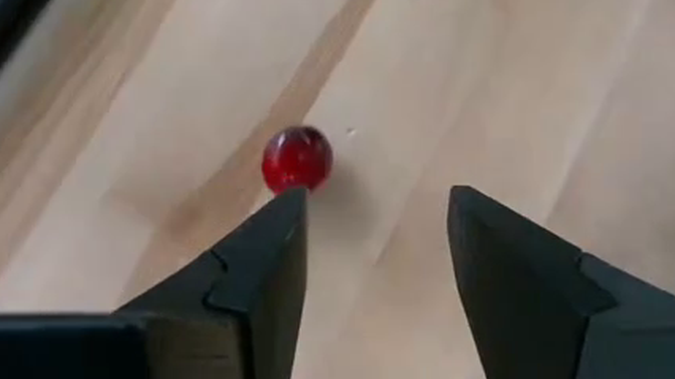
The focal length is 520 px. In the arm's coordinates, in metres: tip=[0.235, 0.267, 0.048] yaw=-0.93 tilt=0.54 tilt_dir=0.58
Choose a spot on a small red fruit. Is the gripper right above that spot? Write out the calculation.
Small red fruit: pixel (297, 160)
Spot straight below the gripper: (365, 216)
Offset right in the image ≈ -0.022 m
Offset up in the image ≈ 0.017 m
Image right, in the arm's axes = (cos(yaw), sin(yaw)) = (cos(-0.93), sin(-0.93)) = (0.598, -0.802)
Image up, in the arm's axes = (-sin(yaw), cos(yaw)) = (0.802, 0.598)
Move = offset right × image right + offset up × image up = -0.022 × (0.598, -0.802) + 0.017 × (0.802, 0.598) = (0.000, 0.028) m
New position = tip + move = (0.235, 0.267) + (0.000, 0.028) = (0.235, 0.295) m
Distance to move = √(0.000² + 0.028²) = 0.028 m
Lined up (within 0.02 m)? 0.028 ≥ 0.02, so no
